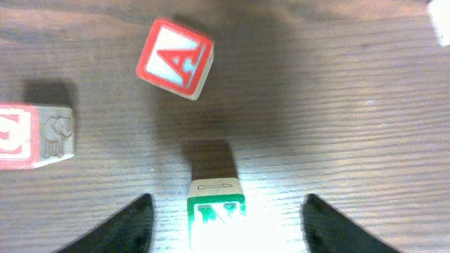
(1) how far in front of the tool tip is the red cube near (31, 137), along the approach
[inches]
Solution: 0.9
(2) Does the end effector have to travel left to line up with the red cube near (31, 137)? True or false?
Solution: True
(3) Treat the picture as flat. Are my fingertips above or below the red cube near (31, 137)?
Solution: Below
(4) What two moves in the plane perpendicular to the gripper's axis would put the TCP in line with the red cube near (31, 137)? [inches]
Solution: 3.6 to the left / 0.8 up
